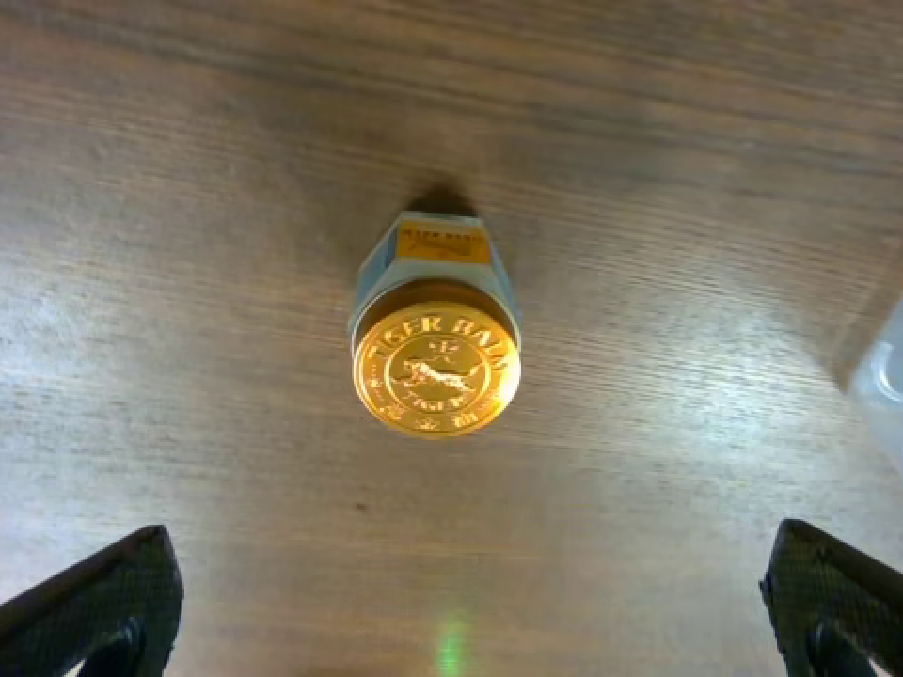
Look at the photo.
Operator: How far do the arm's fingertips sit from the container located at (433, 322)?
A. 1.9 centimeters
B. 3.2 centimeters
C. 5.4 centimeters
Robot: C
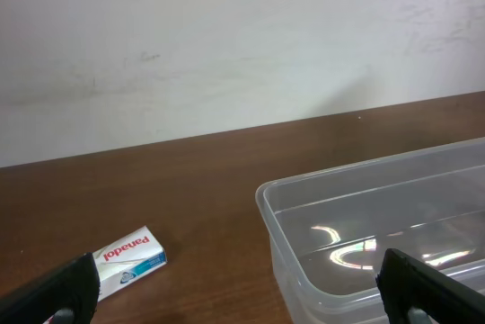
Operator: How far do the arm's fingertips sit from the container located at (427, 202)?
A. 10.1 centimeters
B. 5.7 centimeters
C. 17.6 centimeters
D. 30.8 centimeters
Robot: D
